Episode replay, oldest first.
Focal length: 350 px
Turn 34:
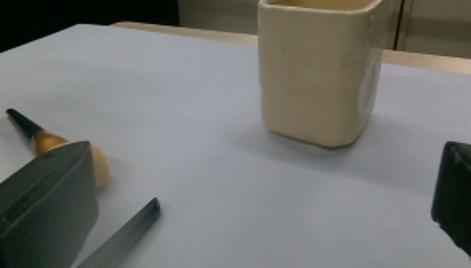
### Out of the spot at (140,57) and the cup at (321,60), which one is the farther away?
spot at (140,57)

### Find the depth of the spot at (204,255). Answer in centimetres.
20.1

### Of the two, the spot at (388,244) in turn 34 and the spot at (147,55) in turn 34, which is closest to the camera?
spot at (388,244) in turn 34

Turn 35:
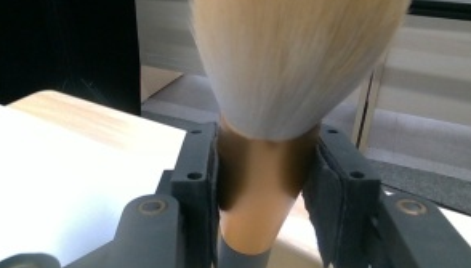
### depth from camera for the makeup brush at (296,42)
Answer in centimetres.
6.2

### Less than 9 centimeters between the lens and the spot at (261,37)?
yes

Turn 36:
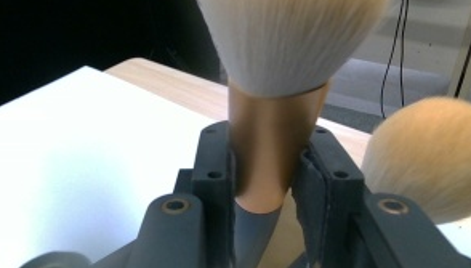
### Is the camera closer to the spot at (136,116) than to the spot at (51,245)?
no

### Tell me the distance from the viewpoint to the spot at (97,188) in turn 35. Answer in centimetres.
35.7

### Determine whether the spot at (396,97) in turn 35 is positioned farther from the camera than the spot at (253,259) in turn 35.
yes

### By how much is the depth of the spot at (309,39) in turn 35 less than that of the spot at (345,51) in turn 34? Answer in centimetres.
16.3

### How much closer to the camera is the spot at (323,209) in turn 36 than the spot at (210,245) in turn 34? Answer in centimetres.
12.9

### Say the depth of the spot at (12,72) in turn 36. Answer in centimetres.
108.1

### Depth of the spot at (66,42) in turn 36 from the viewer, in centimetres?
118.7

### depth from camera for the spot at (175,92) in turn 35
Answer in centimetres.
203.4

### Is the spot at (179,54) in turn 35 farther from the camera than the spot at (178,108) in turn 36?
yes

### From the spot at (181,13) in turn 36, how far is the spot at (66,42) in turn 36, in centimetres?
43.7

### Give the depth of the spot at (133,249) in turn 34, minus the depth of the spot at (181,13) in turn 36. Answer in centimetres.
-114.2

